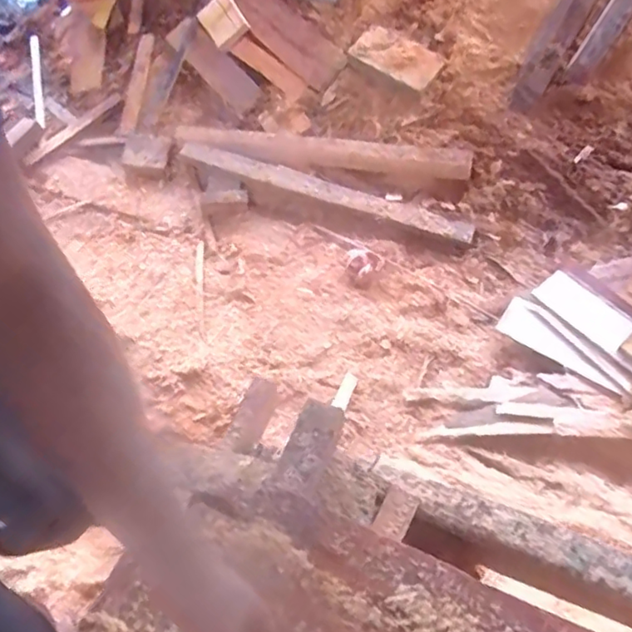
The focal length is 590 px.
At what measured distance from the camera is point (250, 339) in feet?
4.476

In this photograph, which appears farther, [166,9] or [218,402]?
[166,9]

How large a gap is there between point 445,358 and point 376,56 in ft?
3.041

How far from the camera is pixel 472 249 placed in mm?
1471

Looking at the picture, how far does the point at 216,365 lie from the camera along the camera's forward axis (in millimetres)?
1349

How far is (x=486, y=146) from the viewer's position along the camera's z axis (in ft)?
5.097

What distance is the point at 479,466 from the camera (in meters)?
1.178

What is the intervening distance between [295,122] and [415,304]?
2.371ft

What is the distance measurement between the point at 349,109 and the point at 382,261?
18.78 inches

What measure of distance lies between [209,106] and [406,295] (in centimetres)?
91.0

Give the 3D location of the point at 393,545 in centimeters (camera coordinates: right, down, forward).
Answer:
(7.7, 22.8, 58.1)

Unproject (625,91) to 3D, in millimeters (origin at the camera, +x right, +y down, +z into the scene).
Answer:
(760, -550, 1436)

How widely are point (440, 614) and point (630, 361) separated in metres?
0.872

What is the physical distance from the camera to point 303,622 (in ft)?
1.795

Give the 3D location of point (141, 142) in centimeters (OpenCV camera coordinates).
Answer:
(-53.0, -52.7, 178.0)

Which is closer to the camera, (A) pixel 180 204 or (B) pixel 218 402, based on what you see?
(B) pixel 218 402

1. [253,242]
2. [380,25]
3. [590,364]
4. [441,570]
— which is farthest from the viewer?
[380,25]

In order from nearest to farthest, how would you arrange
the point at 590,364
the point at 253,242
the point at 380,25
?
the point at 590,364 → the point at 253,242 → the point at 380,25

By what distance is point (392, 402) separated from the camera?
127.4 cm

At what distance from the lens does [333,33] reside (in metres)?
1.768

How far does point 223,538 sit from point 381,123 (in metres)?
1.315

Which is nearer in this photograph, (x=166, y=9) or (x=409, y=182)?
(x=409, y=182)

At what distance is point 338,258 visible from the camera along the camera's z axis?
1.519 metres
